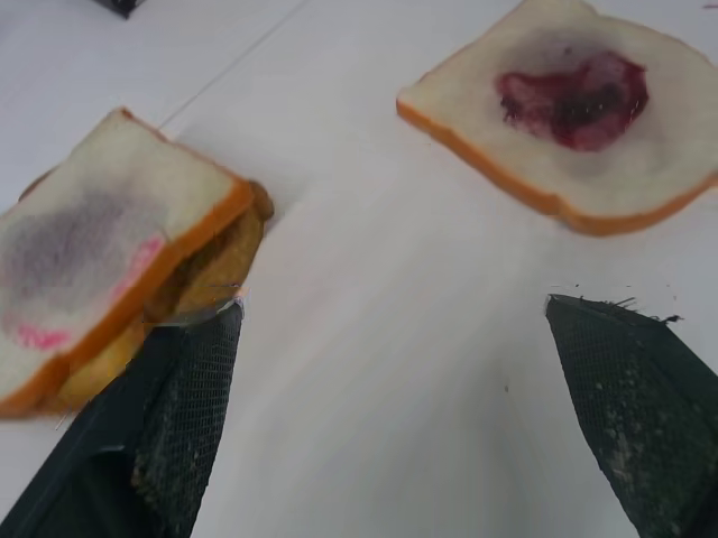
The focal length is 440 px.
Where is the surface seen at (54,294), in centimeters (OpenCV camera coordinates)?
(-12.0, 0.8, 17.7)

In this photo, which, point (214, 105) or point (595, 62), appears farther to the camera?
point (214, 105)

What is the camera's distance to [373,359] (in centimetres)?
17.8

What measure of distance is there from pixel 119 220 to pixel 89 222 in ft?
0.053

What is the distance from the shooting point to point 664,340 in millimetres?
70

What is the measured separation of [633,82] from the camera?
0.190 m

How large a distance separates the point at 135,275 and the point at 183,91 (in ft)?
0.595

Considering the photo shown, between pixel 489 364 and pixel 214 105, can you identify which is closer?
pixel 489 364

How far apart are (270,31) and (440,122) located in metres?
0.166

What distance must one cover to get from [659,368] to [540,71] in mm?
184

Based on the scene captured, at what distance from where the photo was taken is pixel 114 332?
0.566ft

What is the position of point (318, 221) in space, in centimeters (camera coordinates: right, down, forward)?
(-1.8, -2.6, 21.7)

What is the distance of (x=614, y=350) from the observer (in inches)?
2.99

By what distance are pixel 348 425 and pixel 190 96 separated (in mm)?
241

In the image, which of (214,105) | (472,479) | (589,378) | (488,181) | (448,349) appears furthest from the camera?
(214,105)

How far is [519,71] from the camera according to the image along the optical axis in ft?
0.690

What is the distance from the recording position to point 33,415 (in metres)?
0.168

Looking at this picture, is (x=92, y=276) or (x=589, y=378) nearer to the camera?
(x=589, y=378)

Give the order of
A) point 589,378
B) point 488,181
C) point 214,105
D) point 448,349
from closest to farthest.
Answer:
1. point 589,378
2. point 448,349
3. point 488,181
4. point 214,105

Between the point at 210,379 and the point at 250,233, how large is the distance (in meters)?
0.138

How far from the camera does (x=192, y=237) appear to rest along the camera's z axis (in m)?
0.179

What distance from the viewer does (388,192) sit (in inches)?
8.37

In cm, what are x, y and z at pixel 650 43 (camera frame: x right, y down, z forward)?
(13.3, -10.5, 19.7)
